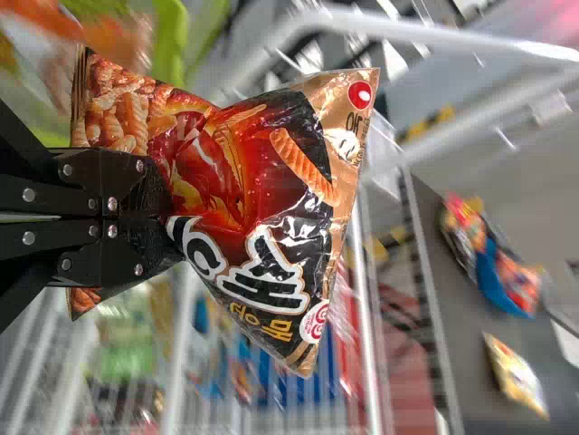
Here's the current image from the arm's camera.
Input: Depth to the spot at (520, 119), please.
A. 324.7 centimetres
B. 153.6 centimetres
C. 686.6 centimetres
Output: B.
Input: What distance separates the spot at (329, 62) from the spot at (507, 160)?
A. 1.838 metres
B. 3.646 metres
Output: A.
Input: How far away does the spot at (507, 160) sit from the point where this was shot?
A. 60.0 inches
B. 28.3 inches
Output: A.
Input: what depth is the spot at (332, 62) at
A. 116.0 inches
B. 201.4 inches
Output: A.
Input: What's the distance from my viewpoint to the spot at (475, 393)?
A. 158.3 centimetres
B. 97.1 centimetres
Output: B.
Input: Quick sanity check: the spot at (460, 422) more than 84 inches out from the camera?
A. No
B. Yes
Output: A.
